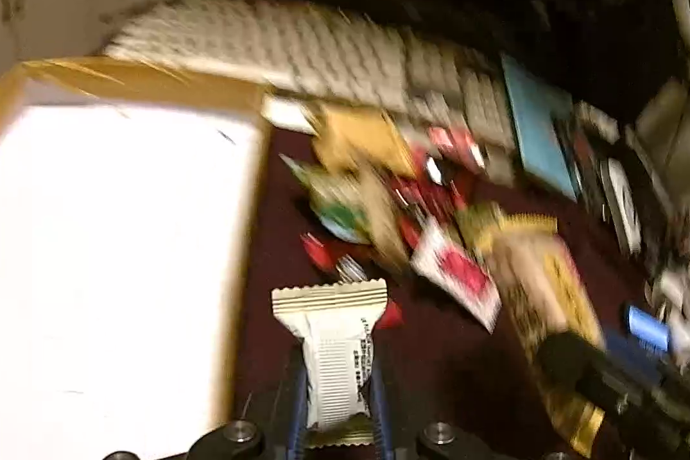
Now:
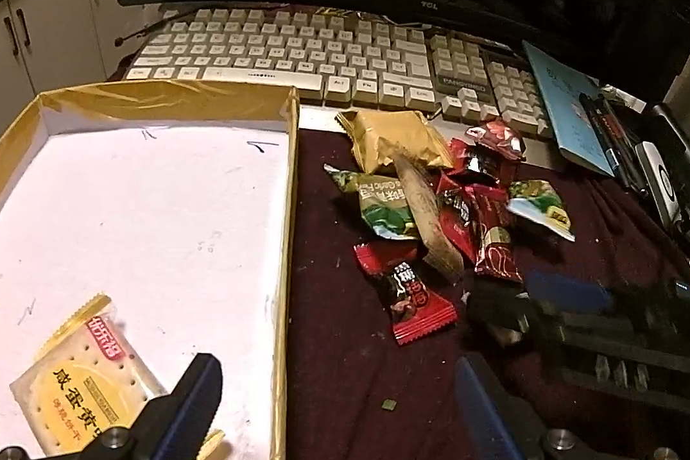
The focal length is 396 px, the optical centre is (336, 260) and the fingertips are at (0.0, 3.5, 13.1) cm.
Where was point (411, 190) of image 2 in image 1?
[370, 193]
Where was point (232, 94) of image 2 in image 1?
[206, 82]
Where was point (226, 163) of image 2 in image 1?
[194, 149]
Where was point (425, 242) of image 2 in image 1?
[377, 244]
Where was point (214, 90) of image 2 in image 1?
[188, 77]
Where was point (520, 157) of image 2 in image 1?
[480, 171]
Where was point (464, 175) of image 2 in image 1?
[424, 183]
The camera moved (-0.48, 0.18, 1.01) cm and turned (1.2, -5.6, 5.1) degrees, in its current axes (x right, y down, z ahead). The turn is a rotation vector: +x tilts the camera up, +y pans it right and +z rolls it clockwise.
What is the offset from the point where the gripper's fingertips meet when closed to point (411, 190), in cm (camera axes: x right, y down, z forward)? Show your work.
Same point in image 1: (370, 193)
Lens distortion: small
With the camera's turn undone = (370, 193) rotated by (-1.2, 5.6, -5.1) degrees = (403, 196)
Shift in x = 403 - 411 = -8 px, too small to triangulate
Estimated depth ≈ 23.5 cm
Right of the camera ≈ 4.5 cm
Down from the camera ≈ -4.3 cm
From the fingertips = (right, down, depth) - fingertips = (4.5, -4.3, 23.5) - (0.0, 3.5, 13.1) = (4.5, -7.8, 10.4) cm
Between the fingers? no
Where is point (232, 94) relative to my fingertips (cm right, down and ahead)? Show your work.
Same point in image 1: (206, 82)
Lens distortion: too large to triangulate
Estimated depth ≈ 27.1 cm
Right of the camera ≈ -7.8 cm
Down from the camera ≈ -12.5 cm
From the fingertips = (right, down, depth) - fingertips = (-7.8, -12.5, 27.1) - (0.0, 3.5, 13.1) = (-7.8, -16.0, 14.0) cm
Between the fingers? no
